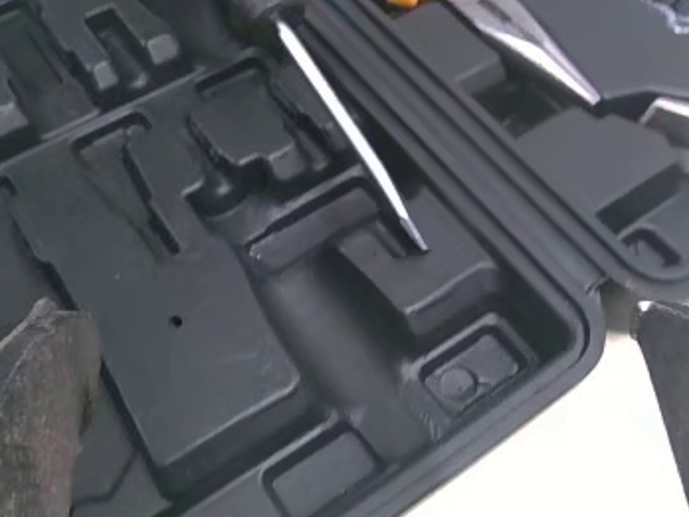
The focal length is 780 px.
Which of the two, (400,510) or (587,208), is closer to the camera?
(400,510)

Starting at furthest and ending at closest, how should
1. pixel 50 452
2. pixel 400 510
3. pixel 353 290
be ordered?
pixel 353 290, pixel 400 510, pixel 50 452

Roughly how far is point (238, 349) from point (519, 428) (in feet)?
0.210

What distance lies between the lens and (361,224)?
0.658ft

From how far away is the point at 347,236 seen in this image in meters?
0.198

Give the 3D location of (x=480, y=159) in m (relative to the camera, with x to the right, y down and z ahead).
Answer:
(0.035, -0.026, 0.205)

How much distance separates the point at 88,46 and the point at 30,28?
0.091 feet

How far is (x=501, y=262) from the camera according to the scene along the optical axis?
18.9 centimetres

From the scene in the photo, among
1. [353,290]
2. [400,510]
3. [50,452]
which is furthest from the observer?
[353,290]

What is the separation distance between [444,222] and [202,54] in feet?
0.301

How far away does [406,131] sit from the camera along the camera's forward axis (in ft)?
0.689

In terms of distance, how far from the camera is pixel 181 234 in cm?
19.3

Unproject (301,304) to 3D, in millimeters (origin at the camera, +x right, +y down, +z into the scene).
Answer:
(-10, 11, 186)

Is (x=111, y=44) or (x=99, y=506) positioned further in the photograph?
(x=111, y=44)

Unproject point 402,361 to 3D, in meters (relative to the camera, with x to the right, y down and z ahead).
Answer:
(0.013, 0.024, 0.180)

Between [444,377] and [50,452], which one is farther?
[444,377]

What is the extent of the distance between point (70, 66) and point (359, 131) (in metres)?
0.091

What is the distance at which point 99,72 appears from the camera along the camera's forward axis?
221mm

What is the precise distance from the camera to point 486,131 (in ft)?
0.682

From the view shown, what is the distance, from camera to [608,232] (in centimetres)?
18.7

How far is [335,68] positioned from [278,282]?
0.070m

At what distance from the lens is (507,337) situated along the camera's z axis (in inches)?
7.24

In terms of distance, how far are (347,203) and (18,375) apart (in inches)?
5.43
